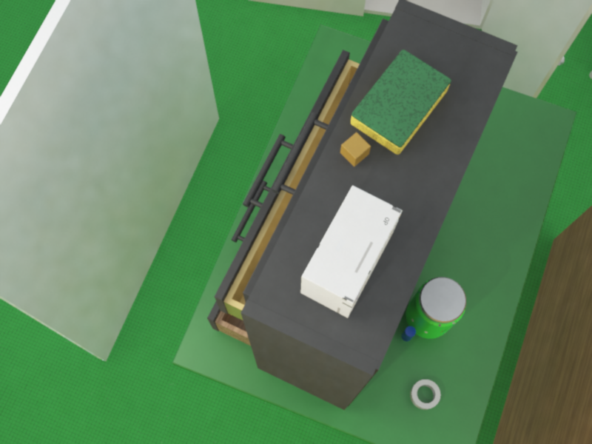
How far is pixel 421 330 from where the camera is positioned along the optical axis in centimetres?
132.7

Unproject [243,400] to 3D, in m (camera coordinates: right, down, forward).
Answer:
(-0.139, 0.468, 2.004)

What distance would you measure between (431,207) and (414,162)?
0.062 metres

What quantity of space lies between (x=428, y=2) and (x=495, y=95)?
1488 mm

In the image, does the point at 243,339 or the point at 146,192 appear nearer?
the point at 243,339

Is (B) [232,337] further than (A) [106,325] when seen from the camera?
No

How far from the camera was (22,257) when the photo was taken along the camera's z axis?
1324 millimetres

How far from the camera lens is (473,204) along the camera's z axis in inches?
57.24

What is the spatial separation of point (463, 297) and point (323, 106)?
393mm

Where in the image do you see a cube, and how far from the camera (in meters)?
(355, 149), 0.931 meters

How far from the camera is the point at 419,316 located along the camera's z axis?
1271 millimetres

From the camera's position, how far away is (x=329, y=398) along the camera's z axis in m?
1.272

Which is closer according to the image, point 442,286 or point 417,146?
point 417,146

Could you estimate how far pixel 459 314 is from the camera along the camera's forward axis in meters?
1.244

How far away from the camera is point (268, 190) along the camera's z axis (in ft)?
4.547

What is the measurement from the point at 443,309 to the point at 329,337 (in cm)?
41.4

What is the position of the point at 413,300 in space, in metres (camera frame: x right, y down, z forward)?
(0.200, 0.133, 1.308)

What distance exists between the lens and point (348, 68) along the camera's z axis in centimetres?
116.9

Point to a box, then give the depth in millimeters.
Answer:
(349, 251), 834 millimeters
